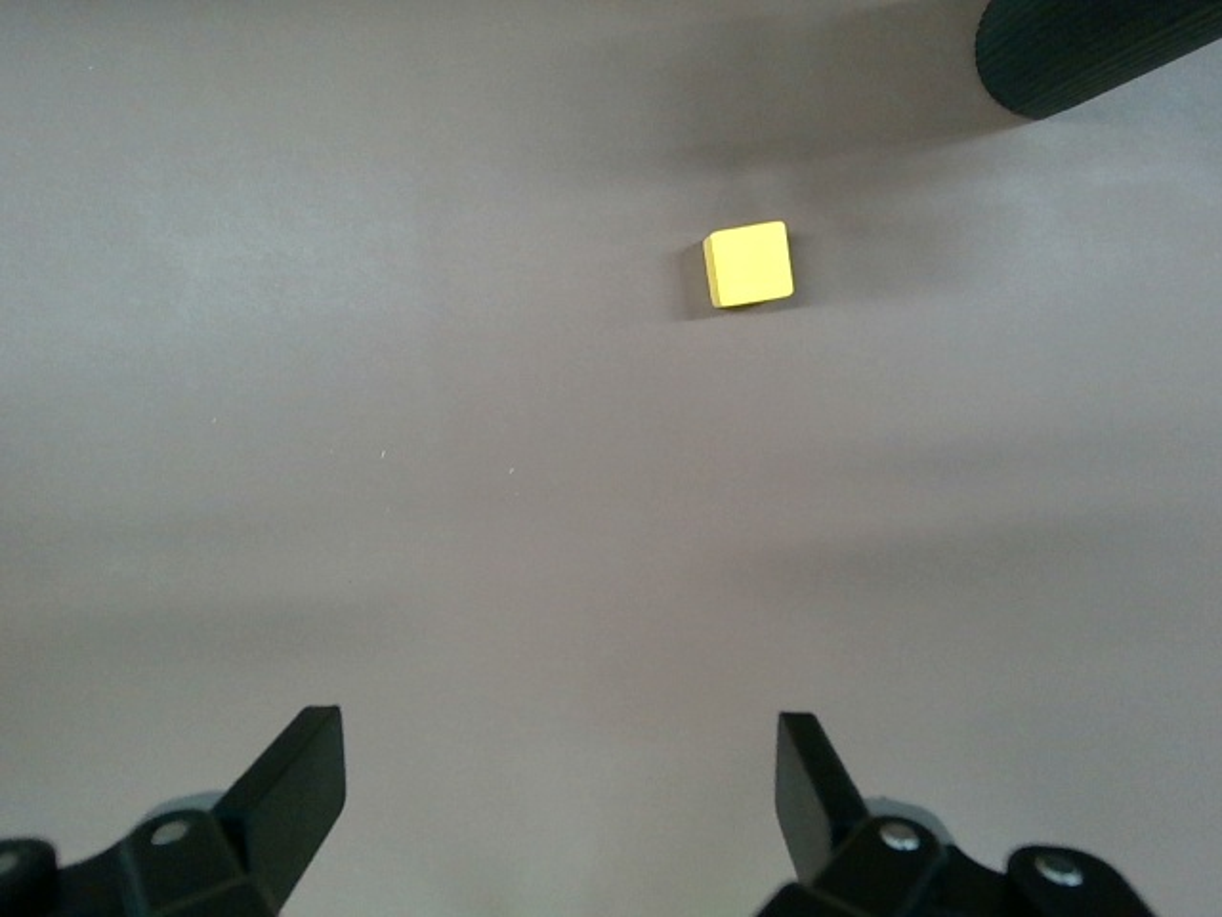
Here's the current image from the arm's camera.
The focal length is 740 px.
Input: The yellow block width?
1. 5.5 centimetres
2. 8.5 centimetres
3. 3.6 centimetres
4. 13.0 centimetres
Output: 1. 5.5 centimetres
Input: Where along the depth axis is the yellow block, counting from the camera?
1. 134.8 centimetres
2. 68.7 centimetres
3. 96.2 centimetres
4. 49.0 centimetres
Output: 4. 49.0 centimetres
